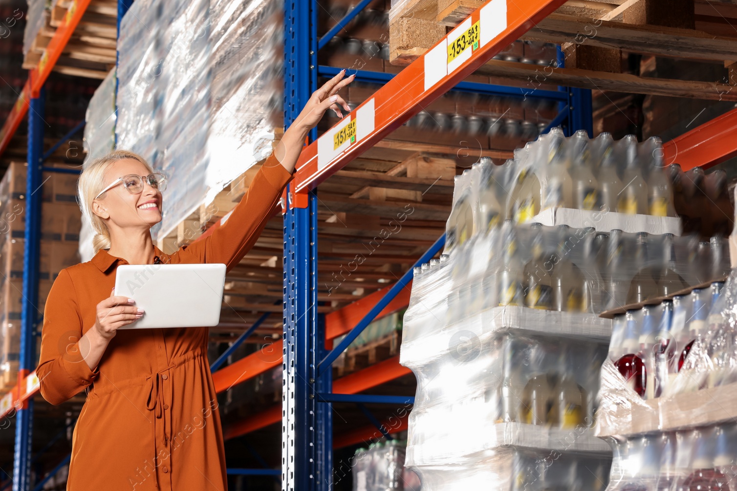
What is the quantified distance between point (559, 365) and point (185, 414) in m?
1.04

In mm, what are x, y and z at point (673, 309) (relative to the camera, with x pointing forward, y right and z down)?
(2164, 698, 145)

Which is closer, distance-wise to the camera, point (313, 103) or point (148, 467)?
point (148, 467)

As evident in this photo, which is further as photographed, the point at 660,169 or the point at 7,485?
the point at 7,485

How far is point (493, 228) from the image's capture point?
8.95 feet

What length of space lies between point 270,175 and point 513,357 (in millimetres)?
962

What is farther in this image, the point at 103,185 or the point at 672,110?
the point at 672,110

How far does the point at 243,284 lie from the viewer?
6.68 m

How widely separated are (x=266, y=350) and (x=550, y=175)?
211 inches

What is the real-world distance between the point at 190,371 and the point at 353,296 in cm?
450

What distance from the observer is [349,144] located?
12.4ft

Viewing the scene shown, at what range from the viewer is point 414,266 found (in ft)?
11.8

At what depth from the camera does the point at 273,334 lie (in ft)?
27.8

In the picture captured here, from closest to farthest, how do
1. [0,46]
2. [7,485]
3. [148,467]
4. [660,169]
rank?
1. [148,467]
2. [660,169]
3. [0,46]
4. [7,485]

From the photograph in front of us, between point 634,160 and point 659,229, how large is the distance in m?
0.25

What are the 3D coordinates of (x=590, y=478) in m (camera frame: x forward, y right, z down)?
(2.61, 0.61, 0.64)

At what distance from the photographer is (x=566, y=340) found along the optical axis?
2627 millimetres

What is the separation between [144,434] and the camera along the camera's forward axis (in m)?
2.56

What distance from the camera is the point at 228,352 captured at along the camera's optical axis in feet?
24.3

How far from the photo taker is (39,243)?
9473mm

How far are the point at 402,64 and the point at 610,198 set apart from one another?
1.09 meters

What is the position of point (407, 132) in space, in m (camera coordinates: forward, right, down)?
(4.16, 0.17, -0.50)

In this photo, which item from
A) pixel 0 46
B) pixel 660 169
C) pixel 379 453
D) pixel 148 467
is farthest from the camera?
pixel 0 46
